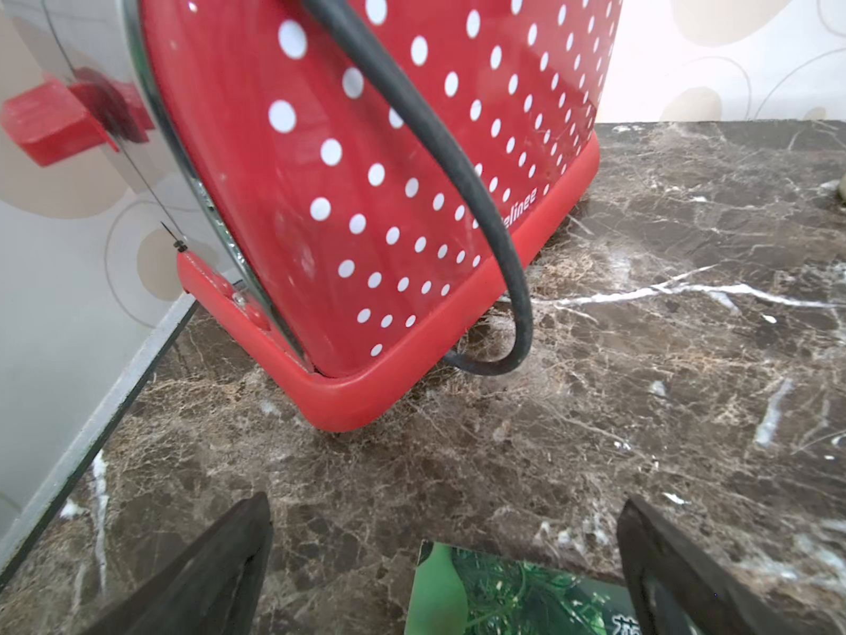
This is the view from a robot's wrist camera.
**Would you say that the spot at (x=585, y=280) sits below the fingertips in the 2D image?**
no

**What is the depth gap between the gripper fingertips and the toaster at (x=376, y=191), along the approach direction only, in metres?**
0.055

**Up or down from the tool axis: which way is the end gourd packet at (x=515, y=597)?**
down

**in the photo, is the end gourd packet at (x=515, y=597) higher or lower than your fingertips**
lower

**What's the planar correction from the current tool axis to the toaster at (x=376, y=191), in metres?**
left 0.020, then up 0.070

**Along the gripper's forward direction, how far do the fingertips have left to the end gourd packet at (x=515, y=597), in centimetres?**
1.3

